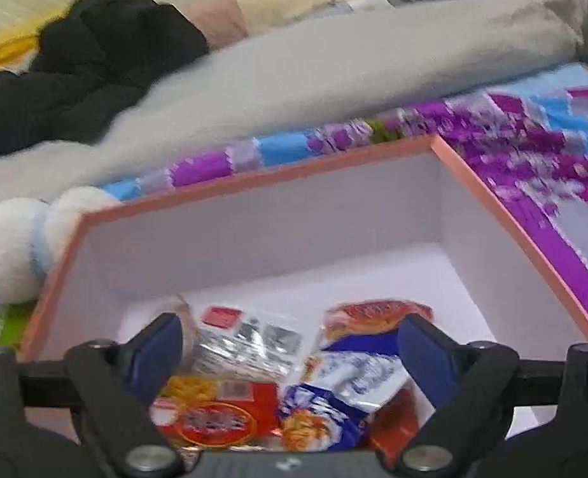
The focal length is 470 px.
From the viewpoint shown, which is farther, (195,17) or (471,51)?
(195,17)

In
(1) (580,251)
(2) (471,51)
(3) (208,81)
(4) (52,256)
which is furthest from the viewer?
(3) (208,81)

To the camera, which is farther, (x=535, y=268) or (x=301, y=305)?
(x=301, y=305)

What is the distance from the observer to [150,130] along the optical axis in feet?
2.21

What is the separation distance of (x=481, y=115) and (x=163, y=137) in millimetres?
433

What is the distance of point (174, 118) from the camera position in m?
0.69

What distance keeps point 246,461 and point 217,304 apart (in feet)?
1.32

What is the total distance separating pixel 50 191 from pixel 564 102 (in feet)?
2.49

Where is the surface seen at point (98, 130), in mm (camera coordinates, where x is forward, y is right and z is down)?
(731, -329, -178)

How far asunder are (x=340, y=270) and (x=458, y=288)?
0.380 feet

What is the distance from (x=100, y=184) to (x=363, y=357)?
45.7cm

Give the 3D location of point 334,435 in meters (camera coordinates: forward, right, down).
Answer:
(0.250, 0.023, 0.111)

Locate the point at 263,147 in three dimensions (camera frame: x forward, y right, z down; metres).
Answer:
(0.578, -0.037, -0.113)

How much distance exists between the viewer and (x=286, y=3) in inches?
43.17

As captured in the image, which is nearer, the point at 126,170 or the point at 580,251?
the point at 580,251

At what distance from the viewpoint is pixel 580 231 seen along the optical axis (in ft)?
1.37

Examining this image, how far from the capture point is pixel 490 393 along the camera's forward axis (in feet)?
0.24

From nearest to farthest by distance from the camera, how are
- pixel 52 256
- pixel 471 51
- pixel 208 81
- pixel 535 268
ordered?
pixel 535 268 → pixel 52 256 → pixel 471 51 → pixel 208 81

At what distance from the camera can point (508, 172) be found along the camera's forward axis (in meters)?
0.51

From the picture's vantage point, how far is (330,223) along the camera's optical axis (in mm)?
439

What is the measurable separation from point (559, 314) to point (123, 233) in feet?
1.19

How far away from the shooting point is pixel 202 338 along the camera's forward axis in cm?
38.3

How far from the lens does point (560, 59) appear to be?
784mm
